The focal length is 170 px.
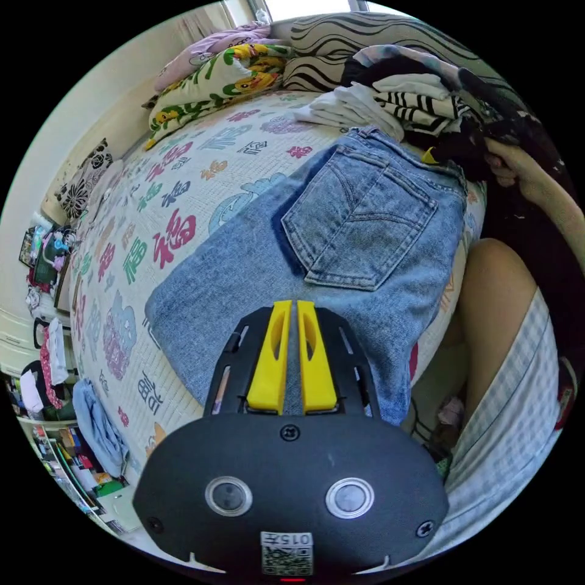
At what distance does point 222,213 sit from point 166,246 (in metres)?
0.147

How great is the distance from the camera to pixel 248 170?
0.302 m

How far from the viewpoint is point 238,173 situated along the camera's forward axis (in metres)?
0.305

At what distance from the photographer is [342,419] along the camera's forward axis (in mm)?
50

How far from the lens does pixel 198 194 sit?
311 mm

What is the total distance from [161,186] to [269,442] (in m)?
0.664

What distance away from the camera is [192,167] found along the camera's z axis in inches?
13.95

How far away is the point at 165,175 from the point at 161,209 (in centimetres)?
20.7

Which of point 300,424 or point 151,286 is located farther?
point 151,286

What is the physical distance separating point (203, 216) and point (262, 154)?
206 millimetres

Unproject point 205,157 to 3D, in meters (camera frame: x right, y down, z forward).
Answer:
(-0.270, -0.418, 0.357)

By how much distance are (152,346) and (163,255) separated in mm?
188

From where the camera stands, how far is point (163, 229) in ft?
1.011

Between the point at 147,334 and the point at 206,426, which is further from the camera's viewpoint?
the point at 147,334

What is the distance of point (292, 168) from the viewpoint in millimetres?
286

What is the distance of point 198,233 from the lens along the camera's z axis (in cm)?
28.1

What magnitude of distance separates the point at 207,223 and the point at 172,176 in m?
0.335

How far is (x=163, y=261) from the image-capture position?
0.285m

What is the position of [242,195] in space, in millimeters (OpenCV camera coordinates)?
(-102, -198, 285)

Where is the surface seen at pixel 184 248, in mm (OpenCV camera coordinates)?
(-215, -96, 280)

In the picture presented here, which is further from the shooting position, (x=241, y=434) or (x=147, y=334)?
(x=147, y=334)
